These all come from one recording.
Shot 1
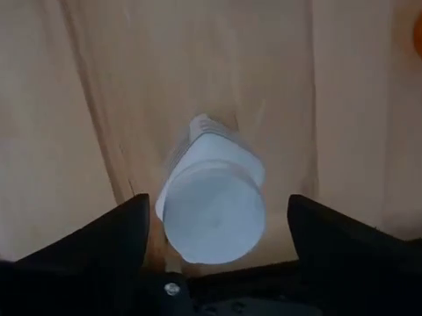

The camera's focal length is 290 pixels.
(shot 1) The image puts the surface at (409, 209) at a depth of 0.214 metres.
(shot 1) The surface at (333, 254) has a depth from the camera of 0.080 metres.
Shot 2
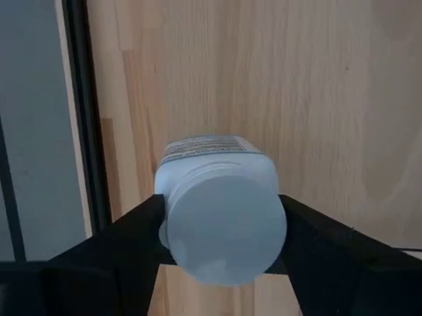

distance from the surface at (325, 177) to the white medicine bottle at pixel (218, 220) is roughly 0.101 metres
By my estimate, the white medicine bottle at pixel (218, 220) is 0.090 metres from the camera.
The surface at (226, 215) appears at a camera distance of 0.090 metres.
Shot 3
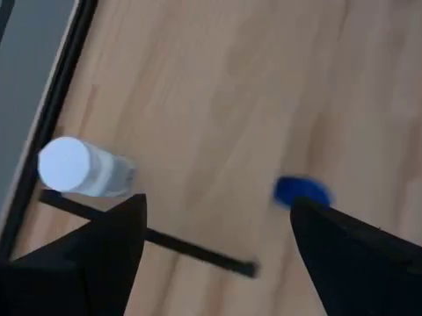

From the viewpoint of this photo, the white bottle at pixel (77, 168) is 0.195 metres away.
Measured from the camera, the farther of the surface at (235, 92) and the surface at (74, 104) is the surface at (74, 104).
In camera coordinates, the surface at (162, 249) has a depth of 0.405 metres.
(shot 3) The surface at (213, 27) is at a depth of 0.290 metres.
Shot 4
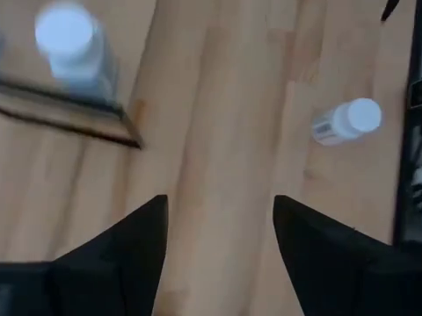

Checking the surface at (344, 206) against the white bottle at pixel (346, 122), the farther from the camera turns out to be the surface at (344, 206).
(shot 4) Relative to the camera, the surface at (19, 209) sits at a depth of 0.380 metres.
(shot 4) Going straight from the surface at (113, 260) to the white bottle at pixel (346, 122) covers 0.366 metres.
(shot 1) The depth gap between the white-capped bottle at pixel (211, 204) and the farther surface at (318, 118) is 0.080 metres.
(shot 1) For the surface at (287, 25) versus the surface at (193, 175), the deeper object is the surface at (287, 25).
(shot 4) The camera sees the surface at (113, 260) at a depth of 0.059 metres.
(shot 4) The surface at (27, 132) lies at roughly 0.393 metres from the camera.
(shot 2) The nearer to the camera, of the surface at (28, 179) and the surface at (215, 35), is the surface at (215, 35).
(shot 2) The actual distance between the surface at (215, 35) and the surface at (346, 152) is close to 0.100 metres.
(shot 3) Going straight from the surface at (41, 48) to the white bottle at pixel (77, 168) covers 1.321 metres.
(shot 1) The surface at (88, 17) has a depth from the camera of 0.154 metres.
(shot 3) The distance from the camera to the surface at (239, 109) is 0.277 metres.
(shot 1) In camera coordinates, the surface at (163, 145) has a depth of 0.181 metres.
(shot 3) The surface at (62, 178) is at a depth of 0.194 metres.
